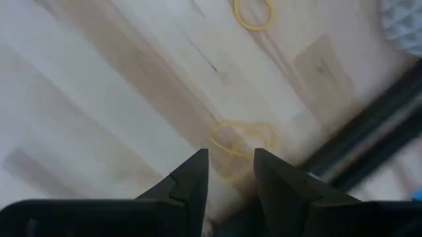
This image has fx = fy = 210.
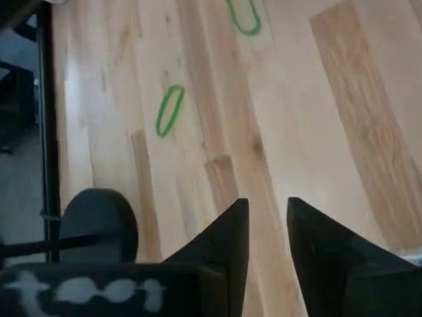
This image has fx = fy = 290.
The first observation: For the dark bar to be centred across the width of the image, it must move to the left.
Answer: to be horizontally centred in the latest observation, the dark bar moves right.
